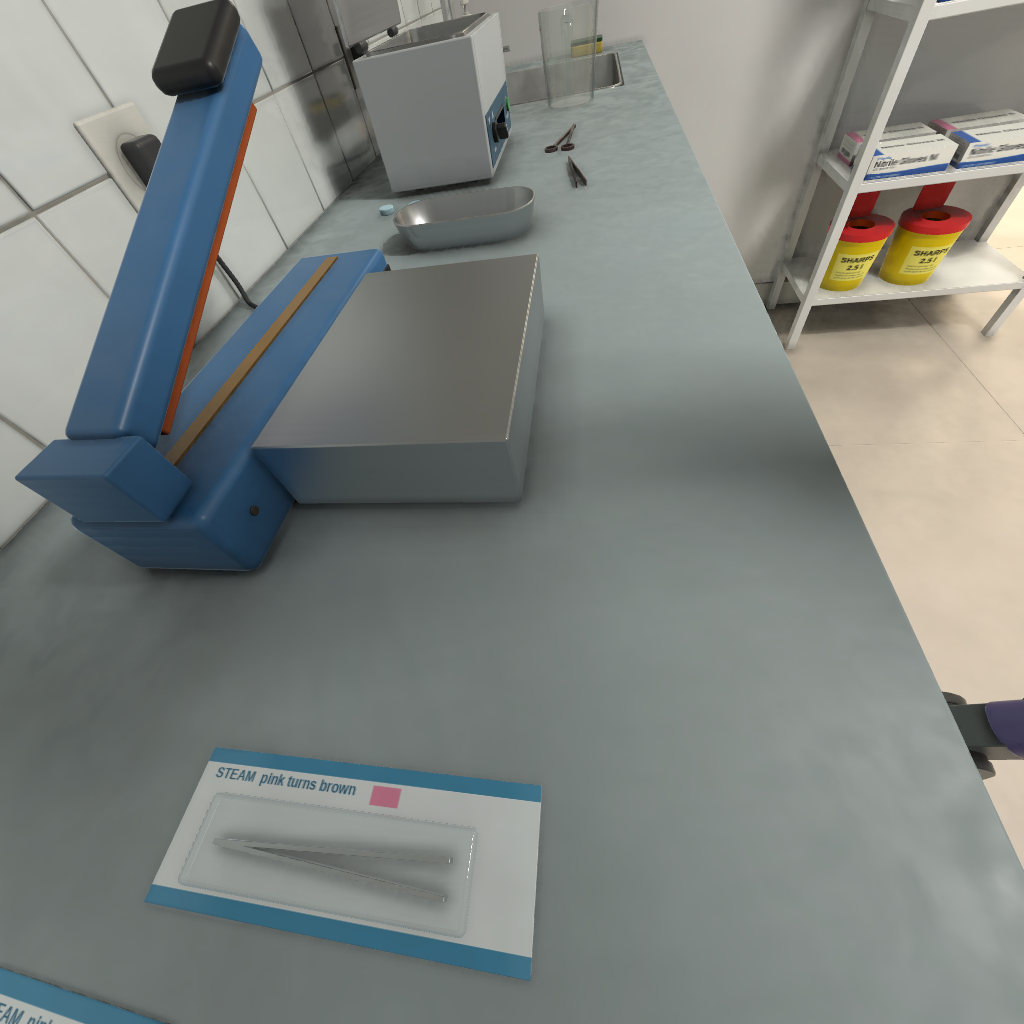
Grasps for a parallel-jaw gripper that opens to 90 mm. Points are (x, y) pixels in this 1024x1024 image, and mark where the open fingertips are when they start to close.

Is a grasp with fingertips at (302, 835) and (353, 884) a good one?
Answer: No

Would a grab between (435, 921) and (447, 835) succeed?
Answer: No

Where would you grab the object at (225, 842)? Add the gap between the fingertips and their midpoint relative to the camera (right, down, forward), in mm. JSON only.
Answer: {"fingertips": [[312, 909], [340, 813]], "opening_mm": 32, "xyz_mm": [-80, 150, 185]}

